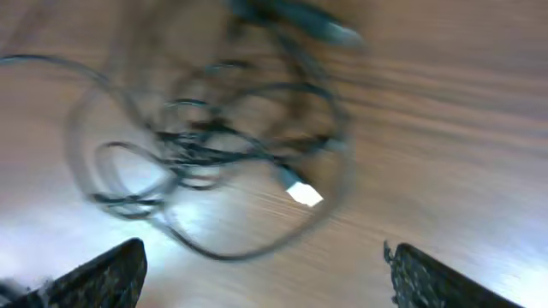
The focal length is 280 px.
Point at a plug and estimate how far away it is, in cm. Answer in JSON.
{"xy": [305, 195], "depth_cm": 20.0}
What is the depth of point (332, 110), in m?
0.18
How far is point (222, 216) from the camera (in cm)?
23.3
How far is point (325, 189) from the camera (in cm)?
19.3
